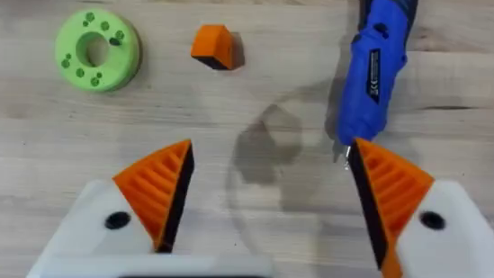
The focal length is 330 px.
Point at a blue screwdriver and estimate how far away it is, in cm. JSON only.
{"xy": [390, 4], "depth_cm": 30.8}
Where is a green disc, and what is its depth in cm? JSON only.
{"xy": [94, 23], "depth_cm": 35.0}
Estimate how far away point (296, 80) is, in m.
0.356
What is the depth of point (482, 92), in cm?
34.1
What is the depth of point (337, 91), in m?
0.353
